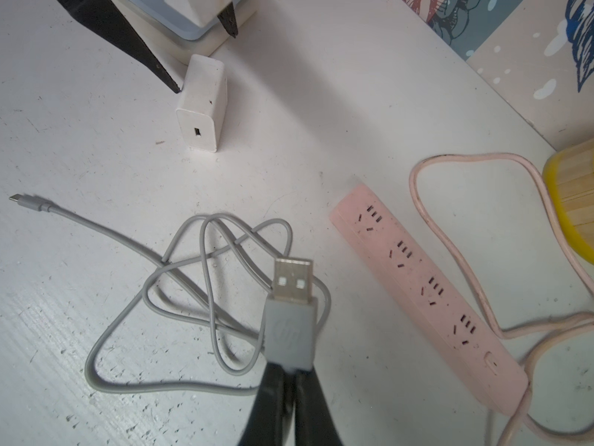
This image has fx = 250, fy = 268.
Operator: What's the camera depth reading for pixel [185, 145]? Spell it out.
Robot: Twenty-four centimetres.
Operator: Checking: how far is pixel [488, 136] from my camera right now? Spell it out.
Robot: Thirty-six centimetres.
Operator: What's the camera's distance to pixel [519, 18]? Spell it out.
Robot: Thirty-seven centimetres.
Operator: which is deeper pixel [301, 187] or pixel [368, 84]
Robot: Pixel [368, 84].
Operator: How far off is pixel [519, 18] from pixel [488, 136]? Spell it out.
Robot: Seventeen centimetres.
